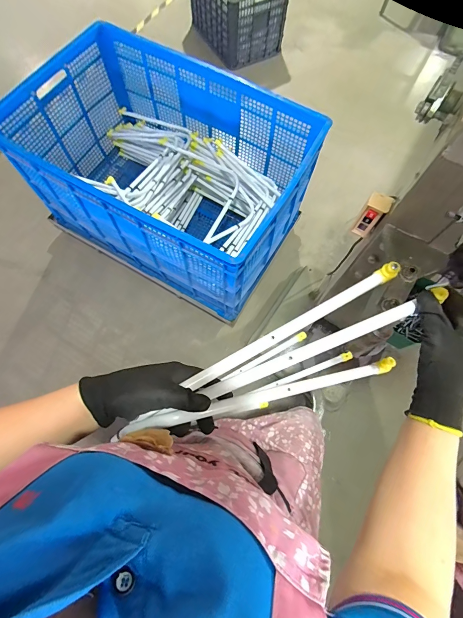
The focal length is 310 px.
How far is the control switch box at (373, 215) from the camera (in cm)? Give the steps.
Endpoints: (385, 195), (360, 237)
Real span ~ 11.6 cm
Span in pixels = sqrt((385 - 360)**2 + (237 - 195)**2) = 49 px
Depth = focal length * real span / span in pixels = 310 * 11.6 / 49 = 73.4 cm
